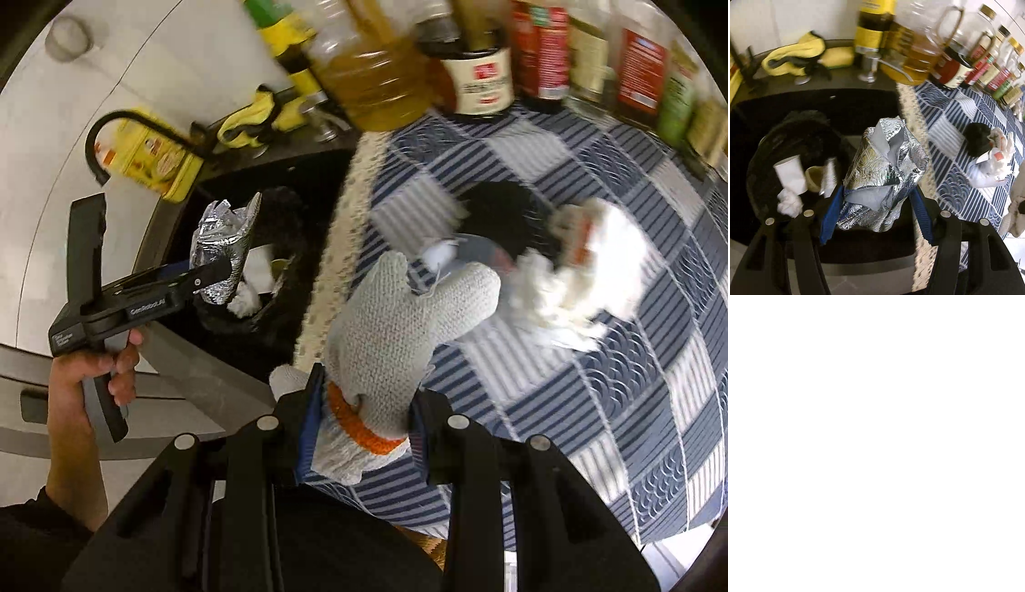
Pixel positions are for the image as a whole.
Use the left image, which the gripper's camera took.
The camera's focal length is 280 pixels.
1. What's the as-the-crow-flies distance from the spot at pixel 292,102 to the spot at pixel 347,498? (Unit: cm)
About 54.5 cm
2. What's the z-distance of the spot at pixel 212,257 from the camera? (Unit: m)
About 0.217 m
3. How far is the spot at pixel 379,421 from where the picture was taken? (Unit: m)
About 0.099 m
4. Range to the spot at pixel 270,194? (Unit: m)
About 0.440 m
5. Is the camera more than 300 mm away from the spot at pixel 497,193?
No
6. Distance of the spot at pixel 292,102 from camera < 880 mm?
Yes
